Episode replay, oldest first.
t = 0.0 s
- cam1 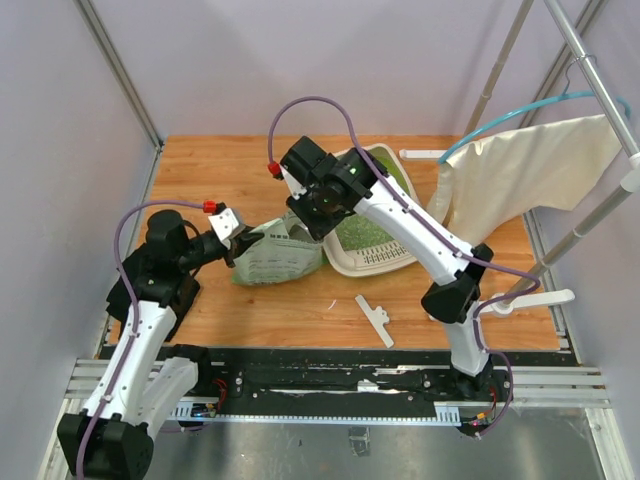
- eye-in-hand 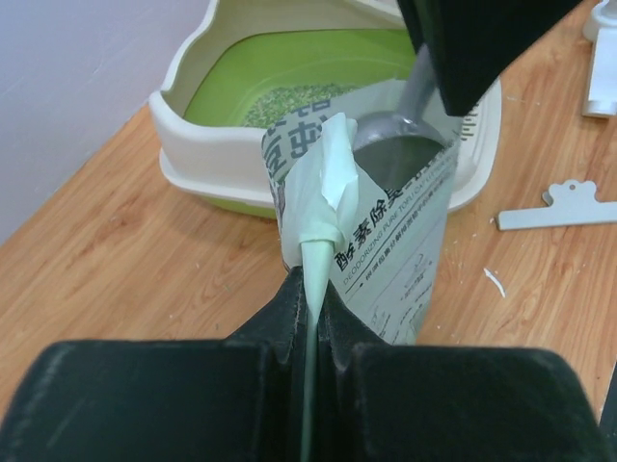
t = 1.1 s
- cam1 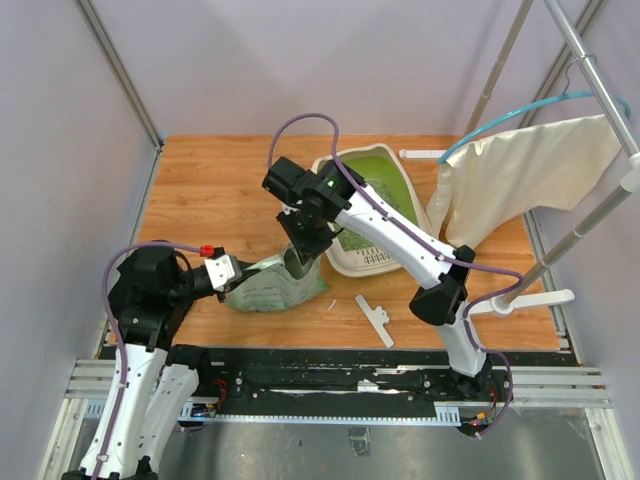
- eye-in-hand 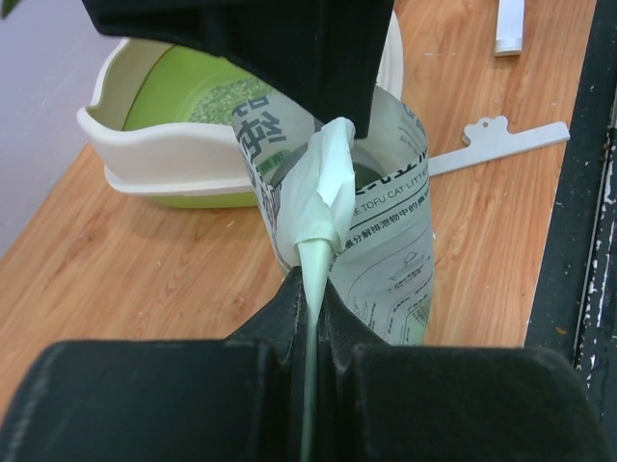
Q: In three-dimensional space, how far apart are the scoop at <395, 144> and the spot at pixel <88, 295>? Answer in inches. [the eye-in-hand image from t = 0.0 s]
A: About 16.9 inches.
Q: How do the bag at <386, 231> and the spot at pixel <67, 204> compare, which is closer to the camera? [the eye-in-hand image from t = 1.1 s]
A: The bag at <386, 231>.
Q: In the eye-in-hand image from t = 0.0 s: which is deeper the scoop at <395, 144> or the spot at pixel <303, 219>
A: The scoop at <395, 144>.
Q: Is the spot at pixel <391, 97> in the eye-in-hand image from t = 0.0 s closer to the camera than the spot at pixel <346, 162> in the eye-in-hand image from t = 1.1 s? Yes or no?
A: No.
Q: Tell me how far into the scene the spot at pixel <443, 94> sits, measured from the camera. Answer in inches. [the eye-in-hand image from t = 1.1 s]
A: About 18.3 inches.
